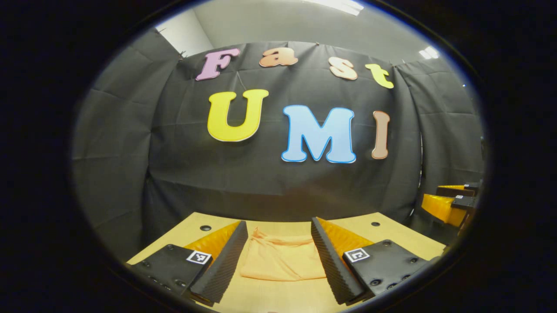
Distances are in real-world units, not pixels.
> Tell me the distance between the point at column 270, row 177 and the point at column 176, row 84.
roughly 43 inches
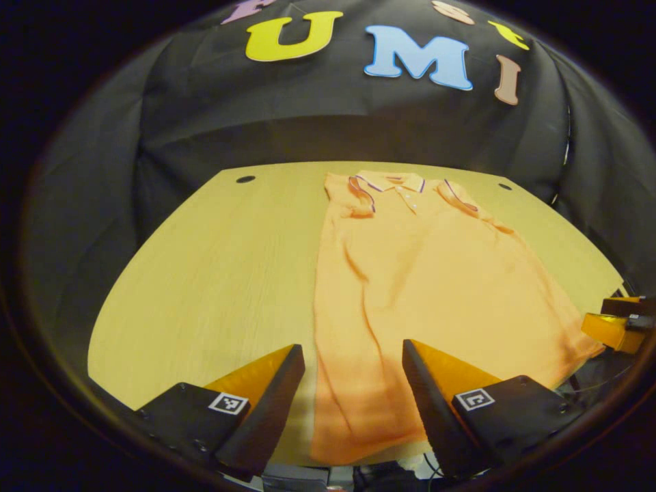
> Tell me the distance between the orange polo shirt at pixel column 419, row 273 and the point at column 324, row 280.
roughly 5 inches
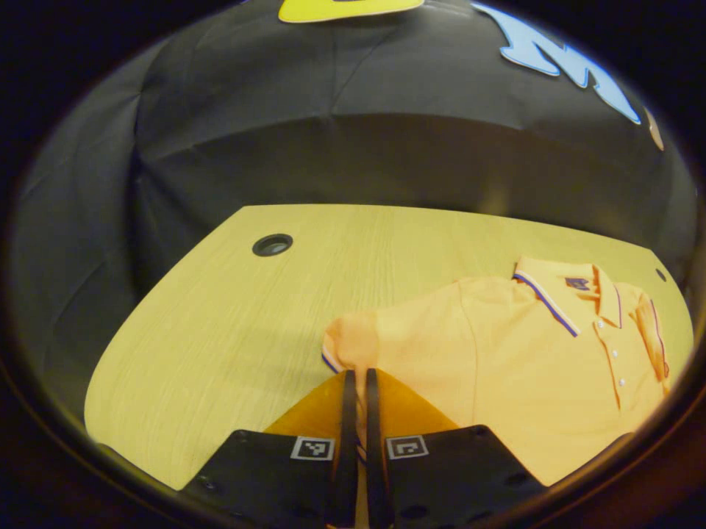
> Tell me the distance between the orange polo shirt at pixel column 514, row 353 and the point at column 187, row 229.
roughly 29 inches
